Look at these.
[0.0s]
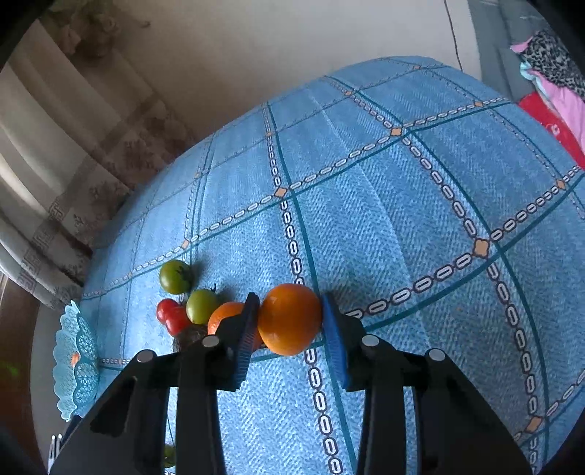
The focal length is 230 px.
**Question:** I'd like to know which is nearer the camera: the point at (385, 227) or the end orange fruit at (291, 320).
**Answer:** end orange fruit at (291, 320)

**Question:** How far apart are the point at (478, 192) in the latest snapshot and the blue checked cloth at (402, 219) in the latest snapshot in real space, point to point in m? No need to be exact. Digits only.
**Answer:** 0.07

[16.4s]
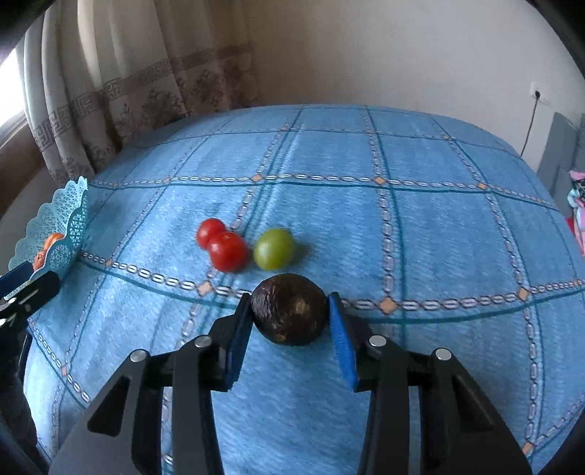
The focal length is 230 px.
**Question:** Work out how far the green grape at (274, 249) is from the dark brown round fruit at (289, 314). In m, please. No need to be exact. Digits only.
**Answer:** 0.05

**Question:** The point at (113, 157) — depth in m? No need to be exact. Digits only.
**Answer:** 0.34

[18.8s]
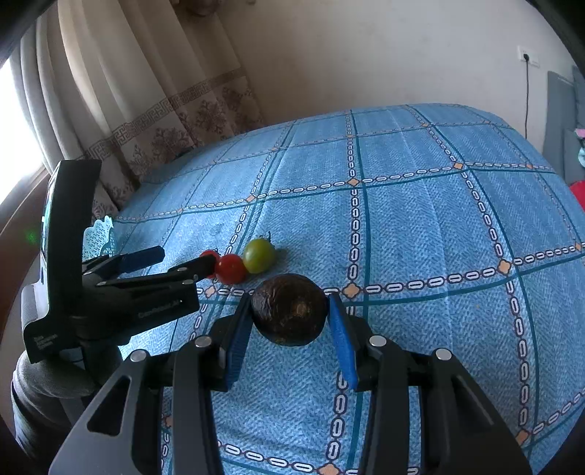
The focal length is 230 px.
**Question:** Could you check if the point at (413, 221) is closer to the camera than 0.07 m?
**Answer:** No

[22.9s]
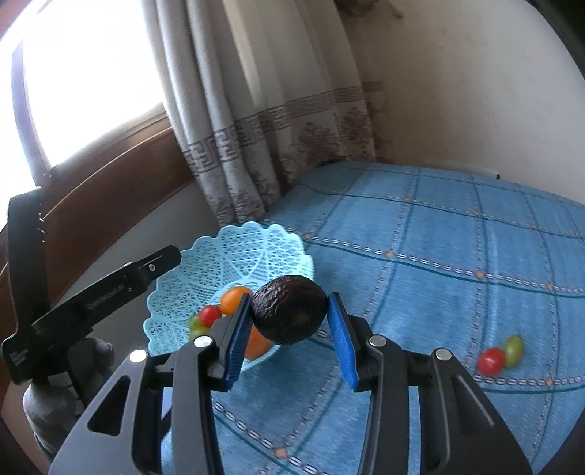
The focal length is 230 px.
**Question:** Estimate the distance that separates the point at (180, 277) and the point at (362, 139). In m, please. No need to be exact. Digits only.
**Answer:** 0.68

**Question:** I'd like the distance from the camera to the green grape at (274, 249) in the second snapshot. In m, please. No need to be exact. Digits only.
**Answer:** 0.14

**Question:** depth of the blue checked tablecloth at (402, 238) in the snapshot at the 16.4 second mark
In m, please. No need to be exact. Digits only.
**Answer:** 0.16

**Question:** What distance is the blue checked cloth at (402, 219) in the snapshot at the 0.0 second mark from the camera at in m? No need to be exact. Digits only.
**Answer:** 0.14

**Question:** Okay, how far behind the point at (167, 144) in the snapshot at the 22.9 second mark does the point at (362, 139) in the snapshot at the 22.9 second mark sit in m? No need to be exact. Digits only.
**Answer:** 0.36

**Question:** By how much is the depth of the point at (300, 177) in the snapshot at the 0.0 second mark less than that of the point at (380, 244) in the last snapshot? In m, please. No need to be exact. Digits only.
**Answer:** 0.08

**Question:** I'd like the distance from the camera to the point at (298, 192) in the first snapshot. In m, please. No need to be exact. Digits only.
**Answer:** 0.20

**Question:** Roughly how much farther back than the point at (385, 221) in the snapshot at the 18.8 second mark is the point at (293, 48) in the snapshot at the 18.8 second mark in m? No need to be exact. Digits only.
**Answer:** 0.55

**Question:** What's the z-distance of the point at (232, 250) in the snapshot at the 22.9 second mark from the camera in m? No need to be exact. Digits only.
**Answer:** 0.32

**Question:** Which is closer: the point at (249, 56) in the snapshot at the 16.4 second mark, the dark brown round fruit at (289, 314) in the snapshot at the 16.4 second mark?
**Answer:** dark brown round fruit at (289, 314) in the snapshot at the 16.4 second mark

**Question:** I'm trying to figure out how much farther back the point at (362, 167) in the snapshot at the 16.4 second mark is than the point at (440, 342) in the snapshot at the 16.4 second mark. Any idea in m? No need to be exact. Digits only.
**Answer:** 0.12

